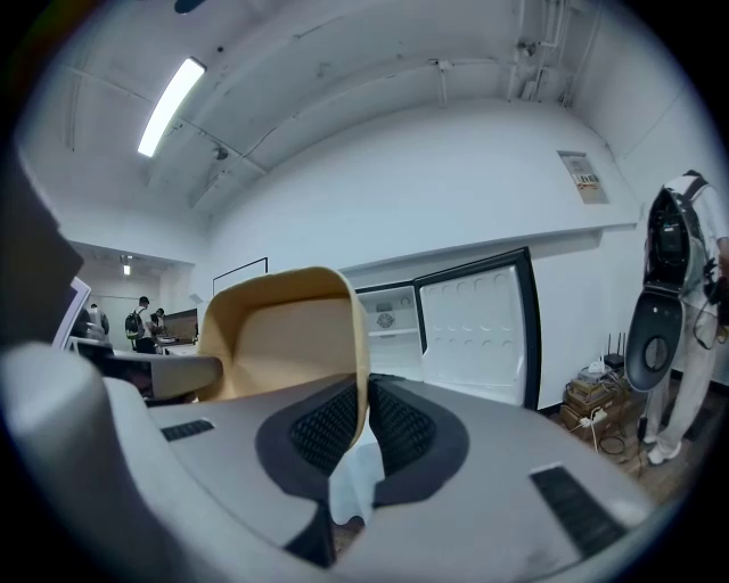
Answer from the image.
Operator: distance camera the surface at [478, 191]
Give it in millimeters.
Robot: 1046 millimeters
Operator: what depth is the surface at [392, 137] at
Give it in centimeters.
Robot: 133.0 centimeters
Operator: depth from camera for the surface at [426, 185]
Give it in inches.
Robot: 46.9 inches
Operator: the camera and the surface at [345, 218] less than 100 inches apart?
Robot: yes
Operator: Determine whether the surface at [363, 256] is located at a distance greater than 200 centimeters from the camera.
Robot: no
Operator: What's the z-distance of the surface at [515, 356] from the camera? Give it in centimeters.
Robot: 36.6 centimeters
